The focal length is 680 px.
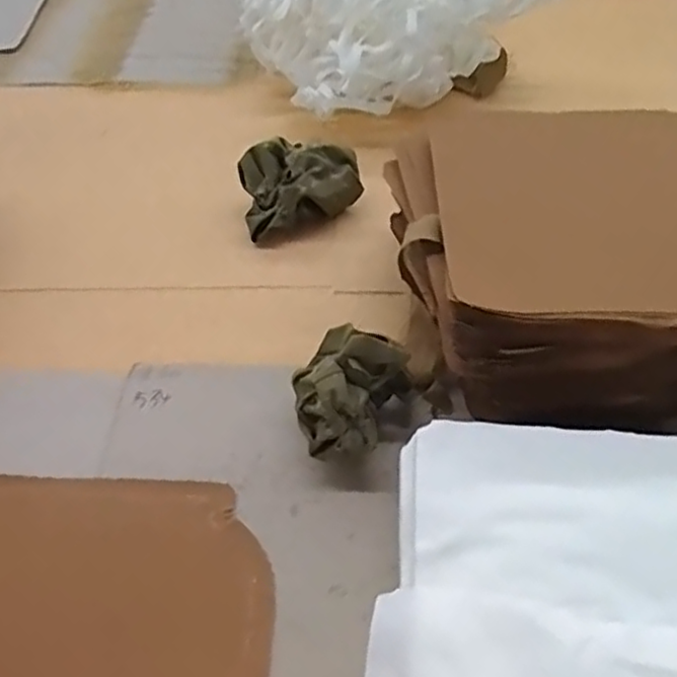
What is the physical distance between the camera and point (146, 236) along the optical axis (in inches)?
28.92

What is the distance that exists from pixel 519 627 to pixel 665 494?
116 mm

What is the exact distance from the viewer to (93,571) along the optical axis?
0.42 meters

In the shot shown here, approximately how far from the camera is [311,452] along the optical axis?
448 millimetres

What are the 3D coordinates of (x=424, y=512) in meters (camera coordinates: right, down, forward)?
(0.048, 0.097, 0.382)

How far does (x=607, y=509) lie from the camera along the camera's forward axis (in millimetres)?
371

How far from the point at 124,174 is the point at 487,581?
58.6 centimetres

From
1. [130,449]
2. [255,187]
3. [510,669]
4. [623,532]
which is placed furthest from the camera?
[255,187]

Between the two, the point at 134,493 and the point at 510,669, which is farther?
the point at 134,493

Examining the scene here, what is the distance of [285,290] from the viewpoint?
581 millimetres

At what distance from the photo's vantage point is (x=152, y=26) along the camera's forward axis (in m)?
0.94

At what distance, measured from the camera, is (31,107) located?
0.80 m

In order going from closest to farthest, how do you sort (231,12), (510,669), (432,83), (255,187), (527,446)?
(510,669) → (527,446) → (255,187) → (432,83) → (231,12)

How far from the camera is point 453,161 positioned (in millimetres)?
525

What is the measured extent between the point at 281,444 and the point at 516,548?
6.91 inches

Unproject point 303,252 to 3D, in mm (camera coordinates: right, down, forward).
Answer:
(-31, -77, 611)

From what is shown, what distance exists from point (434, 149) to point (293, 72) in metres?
0.30

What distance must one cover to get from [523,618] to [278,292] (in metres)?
0.34

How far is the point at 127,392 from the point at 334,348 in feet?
0.53

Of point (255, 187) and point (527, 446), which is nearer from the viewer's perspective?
point (527, 446)

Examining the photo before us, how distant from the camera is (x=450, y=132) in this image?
55.5 cm

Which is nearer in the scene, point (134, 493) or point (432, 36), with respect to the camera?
point (134, 493)

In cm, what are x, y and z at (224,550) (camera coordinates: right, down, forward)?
(-7.1, 13.2, 42.3)
